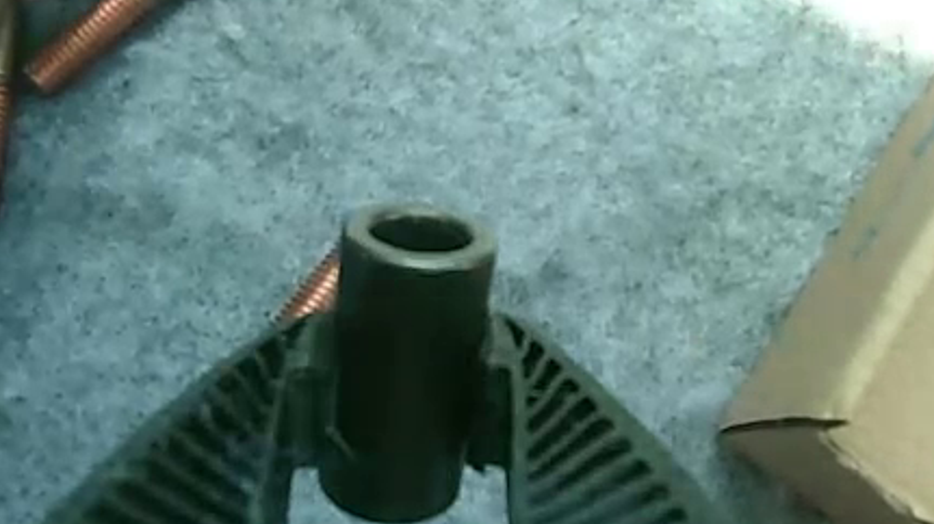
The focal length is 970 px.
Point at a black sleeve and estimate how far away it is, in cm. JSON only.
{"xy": [412, 341], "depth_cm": 11.4}
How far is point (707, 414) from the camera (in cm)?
18.6
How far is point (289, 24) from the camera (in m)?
0.21
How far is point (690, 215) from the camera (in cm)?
19.8
